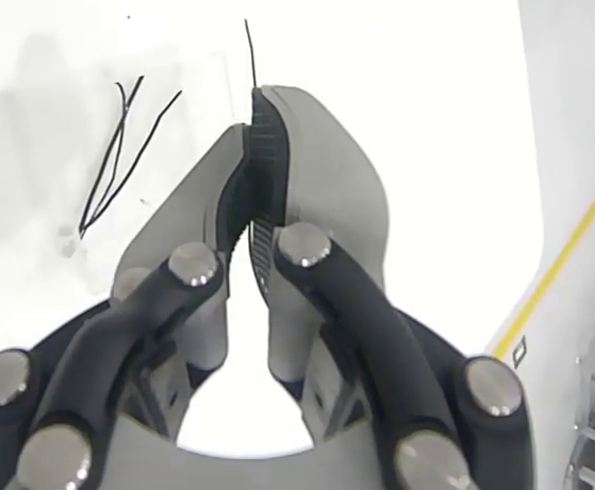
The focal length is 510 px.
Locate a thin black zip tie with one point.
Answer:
(251,51)

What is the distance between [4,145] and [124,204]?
0.07m

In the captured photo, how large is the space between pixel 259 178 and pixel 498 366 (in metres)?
0.06

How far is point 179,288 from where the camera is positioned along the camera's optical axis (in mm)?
84

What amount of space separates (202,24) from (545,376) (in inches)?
125.60

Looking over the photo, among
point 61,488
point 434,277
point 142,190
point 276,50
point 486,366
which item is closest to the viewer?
point 61,488

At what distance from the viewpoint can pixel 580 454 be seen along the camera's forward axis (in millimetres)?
3823

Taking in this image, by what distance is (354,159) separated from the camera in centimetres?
10.3

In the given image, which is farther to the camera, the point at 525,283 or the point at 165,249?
the point at 525,283

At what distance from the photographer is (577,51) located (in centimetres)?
236.2

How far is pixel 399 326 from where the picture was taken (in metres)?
0.08

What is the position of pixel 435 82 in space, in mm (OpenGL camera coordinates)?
(129, 141, -441)

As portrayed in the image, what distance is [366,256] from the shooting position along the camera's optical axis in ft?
0.33

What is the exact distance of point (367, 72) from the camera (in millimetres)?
375

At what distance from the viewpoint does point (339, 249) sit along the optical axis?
0.09 m

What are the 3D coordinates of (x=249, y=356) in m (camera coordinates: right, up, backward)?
(-0.027, -0.075, -0.376)

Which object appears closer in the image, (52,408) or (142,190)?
(52,408)

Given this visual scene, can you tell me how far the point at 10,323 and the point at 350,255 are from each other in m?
0.21
